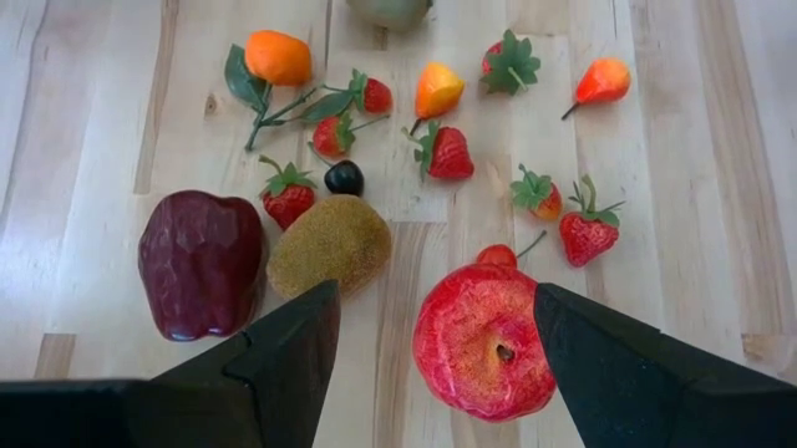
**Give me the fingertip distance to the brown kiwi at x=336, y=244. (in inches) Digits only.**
4

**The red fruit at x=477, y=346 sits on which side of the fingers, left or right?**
right

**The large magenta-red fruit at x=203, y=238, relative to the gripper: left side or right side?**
left

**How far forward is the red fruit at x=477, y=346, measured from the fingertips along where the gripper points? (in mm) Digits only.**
58

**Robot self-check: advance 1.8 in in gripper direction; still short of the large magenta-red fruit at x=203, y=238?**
yes

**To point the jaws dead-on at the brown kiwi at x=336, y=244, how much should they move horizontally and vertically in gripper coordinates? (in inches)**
left: 2, down: 1

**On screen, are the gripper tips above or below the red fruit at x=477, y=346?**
above

